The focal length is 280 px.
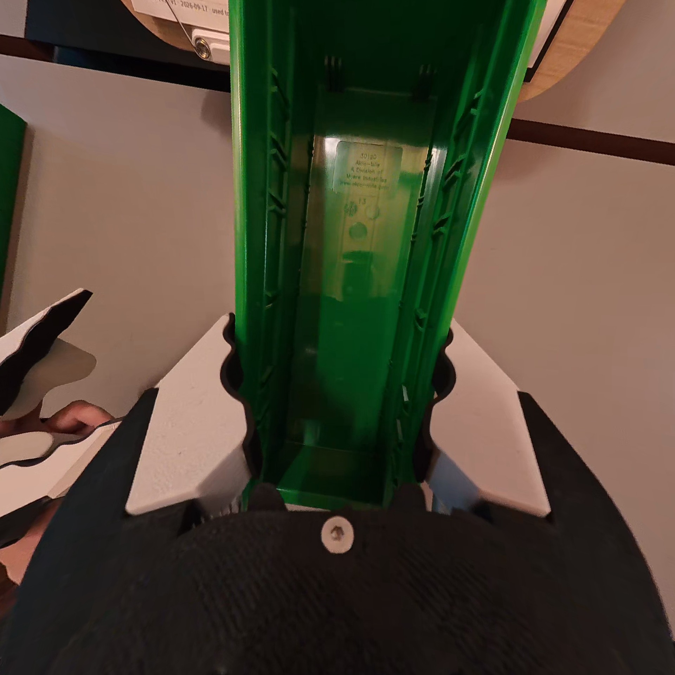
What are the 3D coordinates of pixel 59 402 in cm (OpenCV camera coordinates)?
(-34.5, 8.1, 35.2)

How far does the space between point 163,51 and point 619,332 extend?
588mm

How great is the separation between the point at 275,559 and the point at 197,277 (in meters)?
0.34

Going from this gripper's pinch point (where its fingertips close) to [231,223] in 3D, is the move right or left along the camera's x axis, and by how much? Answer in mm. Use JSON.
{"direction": "left", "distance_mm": 121}

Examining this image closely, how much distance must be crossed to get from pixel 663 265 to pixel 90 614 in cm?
47.0

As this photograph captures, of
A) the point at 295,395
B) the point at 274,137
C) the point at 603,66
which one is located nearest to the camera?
the point at 274,137

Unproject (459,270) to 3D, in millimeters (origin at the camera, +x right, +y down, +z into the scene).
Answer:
(46, -25, 106)

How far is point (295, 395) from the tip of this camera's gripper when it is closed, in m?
0.08

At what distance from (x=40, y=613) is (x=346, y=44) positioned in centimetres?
21.3

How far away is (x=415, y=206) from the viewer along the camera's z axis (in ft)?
0.55

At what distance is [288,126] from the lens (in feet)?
0.44

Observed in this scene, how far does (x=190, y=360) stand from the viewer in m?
0.10

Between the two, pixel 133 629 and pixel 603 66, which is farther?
pixel 603 66

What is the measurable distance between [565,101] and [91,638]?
0.47m

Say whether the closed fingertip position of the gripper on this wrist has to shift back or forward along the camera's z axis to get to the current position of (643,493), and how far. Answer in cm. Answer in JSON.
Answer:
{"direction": "forward", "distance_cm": 16.0}

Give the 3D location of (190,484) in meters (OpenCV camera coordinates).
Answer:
(-0.032, 0.032, 0.061)

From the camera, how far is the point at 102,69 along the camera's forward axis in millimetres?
331

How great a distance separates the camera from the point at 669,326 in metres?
0.30

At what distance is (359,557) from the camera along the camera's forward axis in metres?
0.05

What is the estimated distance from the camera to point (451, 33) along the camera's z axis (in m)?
0.12

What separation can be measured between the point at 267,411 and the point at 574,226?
36.0cm

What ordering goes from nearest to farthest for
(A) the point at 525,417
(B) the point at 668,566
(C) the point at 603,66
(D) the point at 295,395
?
(A) the point at 525,417
(D) the point at 295,395
(C) the point at 603,66
(B) the point at 668,566

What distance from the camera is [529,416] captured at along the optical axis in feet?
0.25

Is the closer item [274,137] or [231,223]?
[274,137]

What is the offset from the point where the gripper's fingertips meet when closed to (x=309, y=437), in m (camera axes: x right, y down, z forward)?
(-0.020, 0.086, 0.051)

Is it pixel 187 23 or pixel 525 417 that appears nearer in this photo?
pixel 525 417

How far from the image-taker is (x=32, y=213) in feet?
1.11
